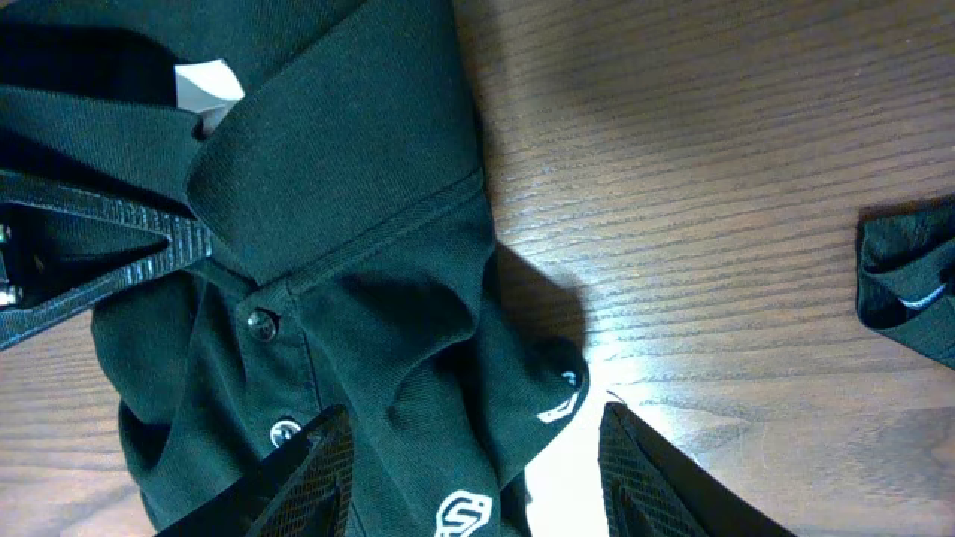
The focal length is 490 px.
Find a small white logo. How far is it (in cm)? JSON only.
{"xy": [466, 507], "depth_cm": 17.2}
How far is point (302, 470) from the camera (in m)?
0.068
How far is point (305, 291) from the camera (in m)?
0.165
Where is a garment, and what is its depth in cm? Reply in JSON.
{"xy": [906, 240], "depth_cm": 16.2}
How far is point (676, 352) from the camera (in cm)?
19.1
